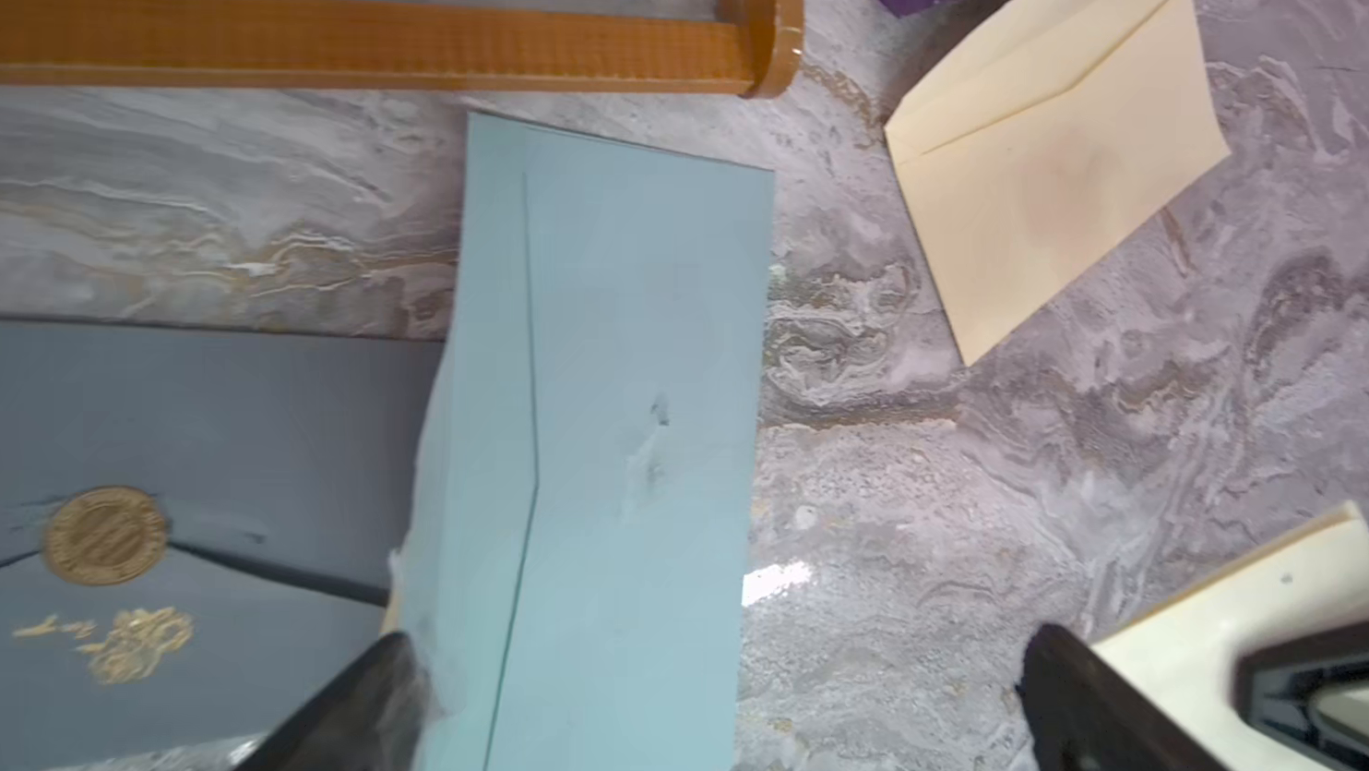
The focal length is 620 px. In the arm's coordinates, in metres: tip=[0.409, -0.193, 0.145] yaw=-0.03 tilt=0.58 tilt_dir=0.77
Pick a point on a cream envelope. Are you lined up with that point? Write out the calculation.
Cream envelope: pixel (1055, 132)
Spot straight below the gripper: (568, 437)
Offset right in the picture ~ 0.235 m
Offset up in the picture ~ 0.114 m
Picture right, in the arm's axes = (cos(yaw), sin(yaw)) = (cos(-0.03), sin(-0.03)) = (1.000, -0.030)
Picture up, in the arm's axes = (-sin(yaw), cos(yaw)) = (0.030, 1.000)
Move = offset right * picture right + offset up * picture up = 0.235 * (1.000, -0.030) + 0.114 * (0.030, 1.000) = (0.238, 0.107) m
New position = tip + move = (0.409, -0.193) + (0.238, 0.107) = (0.647, -0.086) m
Distance to move = sqrt(0.238**2 + 0.107**2) = 0.261 m
Lined up (within 0.02 m)? 0.261 >= 0.02, so no
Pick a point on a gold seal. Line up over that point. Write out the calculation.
Gold seal: pixel (108, 528)
Spot straight below the gripper: (568, 437)
Offset right in the picture ~ -0.120 m
Offset up in the picture ~ -0.009 m
Picture right, in the arm's axes = (cos(yaw), sin(yaw)) = (cos(-0.03), sin(-0.03)) = (1.000, -0.030)
Picture up, in the arm's axes = (-sin(yaw), cos(yaw)) = (0.030, 1.000)
Move = offset right * picture right + offset up * picture up = -0.120 * (1.000, -0.030) + (-0.009) * (0.030, 1.000) = (-0.120, -0.005) m
New position = tip + move = (0.409, -0.193) + (-0.120, -0.005) = (0.289, -0.198) m
Distance to move = sqrt((-0.120)**2 + (-0.005)**2) = 0.120 m
Lined up already (within 0.02 m)? 0.120 >= 0.02, so no
